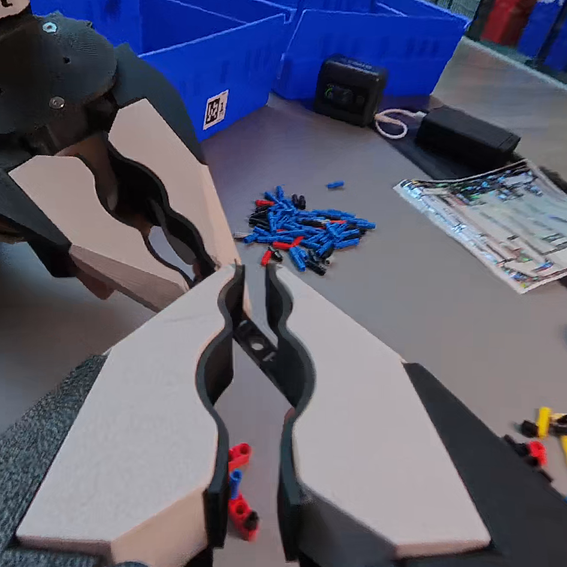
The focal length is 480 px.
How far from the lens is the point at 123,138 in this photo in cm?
19.5

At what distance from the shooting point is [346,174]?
0.494m

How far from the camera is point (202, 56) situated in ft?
1.335

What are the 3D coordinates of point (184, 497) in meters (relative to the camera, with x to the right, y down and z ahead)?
(-0.014, 0.031, 0.067)

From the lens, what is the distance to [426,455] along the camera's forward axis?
75 mm

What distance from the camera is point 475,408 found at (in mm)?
284

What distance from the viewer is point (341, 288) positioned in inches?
13.71

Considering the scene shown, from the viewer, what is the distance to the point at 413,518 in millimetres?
65

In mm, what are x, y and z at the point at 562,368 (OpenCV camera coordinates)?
(183, 57, 326)

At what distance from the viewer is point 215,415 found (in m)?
0.082

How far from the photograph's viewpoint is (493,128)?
59.8cm
